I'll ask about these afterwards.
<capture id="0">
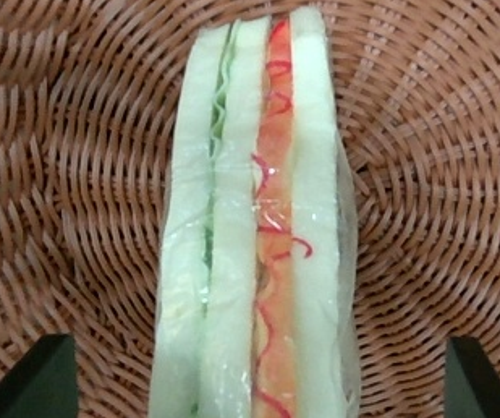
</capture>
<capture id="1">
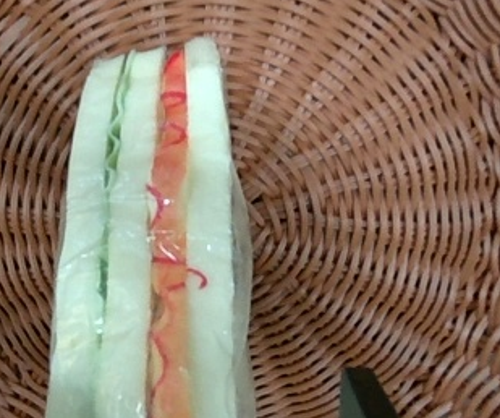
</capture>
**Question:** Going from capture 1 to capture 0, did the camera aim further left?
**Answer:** Yes

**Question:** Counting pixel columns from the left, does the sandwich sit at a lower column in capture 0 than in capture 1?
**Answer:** No

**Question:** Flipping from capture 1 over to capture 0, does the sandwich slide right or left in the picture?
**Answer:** Right

